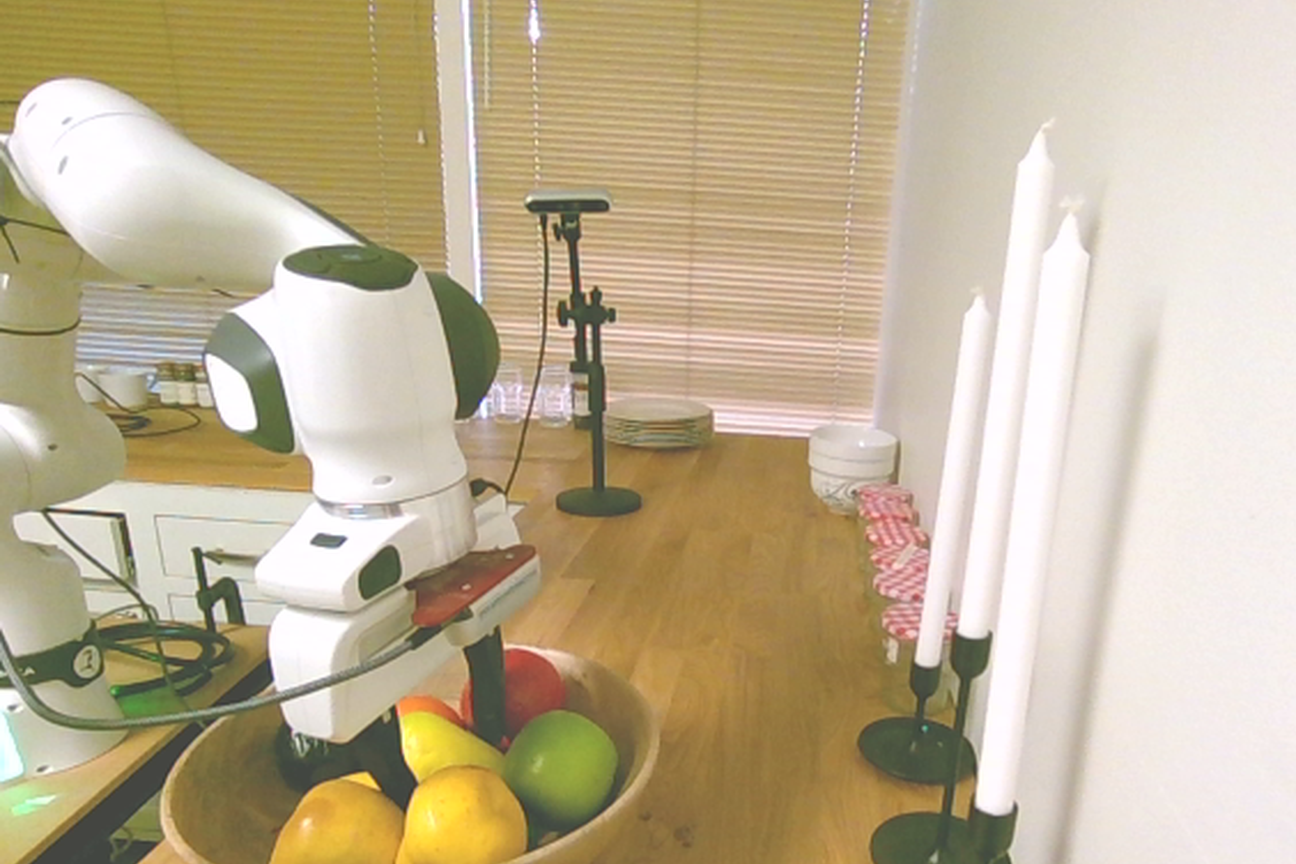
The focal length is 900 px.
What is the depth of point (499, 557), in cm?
62.2
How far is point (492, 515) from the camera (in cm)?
60.8
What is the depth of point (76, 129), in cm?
62.3
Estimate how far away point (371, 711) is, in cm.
52.1
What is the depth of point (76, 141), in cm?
61.7
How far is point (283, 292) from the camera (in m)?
0.47
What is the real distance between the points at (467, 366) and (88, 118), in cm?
32.6
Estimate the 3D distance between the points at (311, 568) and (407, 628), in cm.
7.8
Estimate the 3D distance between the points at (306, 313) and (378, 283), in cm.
3.9
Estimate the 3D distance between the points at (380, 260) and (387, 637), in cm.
21.1
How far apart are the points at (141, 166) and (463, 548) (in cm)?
36.1
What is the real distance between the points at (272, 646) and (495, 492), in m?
0.19
